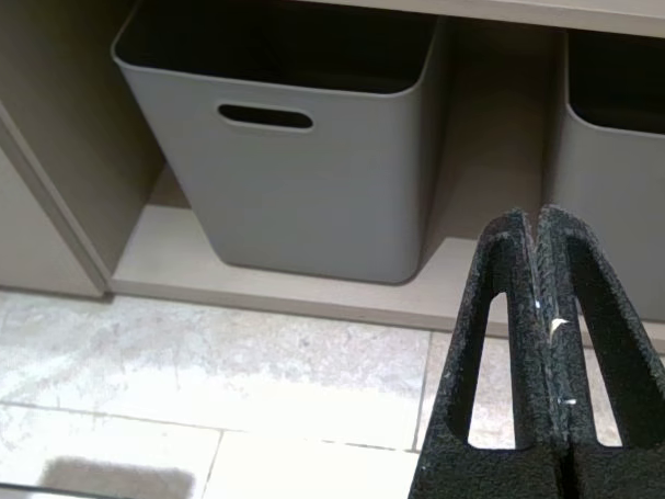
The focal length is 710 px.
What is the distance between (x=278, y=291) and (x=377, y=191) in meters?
0.219

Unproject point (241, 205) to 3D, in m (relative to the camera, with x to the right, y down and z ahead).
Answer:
(-0.086, -0.043, 0.736)

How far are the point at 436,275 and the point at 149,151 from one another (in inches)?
14.58

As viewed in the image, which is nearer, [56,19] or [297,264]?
[56,19]

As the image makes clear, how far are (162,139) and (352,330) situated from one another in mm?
302

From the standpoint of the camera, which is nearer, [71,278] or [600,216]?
[600,216]

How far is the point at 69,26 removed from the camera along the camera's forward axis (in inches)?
27.82

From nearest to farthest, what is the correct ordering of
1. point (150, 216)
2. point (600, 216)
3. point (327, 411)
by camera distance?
point (600, 216), point (327, 411), point (150, 216)

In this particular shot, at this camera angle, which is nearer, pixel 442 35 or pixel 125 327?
pixel 442 35

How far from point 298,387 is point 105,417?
19.9cm

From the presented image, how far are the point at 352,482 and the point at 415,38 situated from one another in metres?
0.486

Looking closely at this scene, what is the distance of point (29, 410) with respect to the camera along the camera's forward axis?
81.6 centimetres

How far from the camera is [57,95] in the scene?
0.711m

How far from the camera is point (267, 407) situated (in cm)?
78.8

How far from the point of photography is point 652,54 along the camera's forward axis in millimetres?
746

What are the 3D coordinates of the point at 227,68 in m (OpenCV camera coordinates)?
(-0.105, -0.188, 0.775)

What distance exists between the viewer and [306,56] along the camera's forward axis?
0.862 meters

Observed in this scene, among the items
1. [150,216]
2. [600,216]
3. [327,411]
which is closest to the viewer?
[600,216]

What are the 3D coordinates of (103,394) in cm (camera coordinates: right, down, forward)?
(-23.9, 15.5, 81.8)

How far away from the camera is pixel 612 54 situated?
0.757m

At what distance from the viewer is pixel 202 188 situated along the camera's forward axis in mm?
726

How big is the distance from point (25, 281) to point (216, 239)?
0.227 meters

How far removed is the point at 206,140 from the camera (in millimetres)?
661
